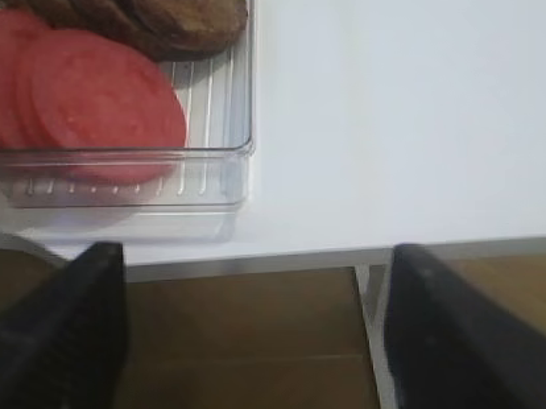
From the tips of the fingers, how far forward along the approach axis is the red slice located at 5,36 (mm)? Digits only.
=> 208
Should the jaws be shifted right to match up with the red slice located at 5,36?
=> no
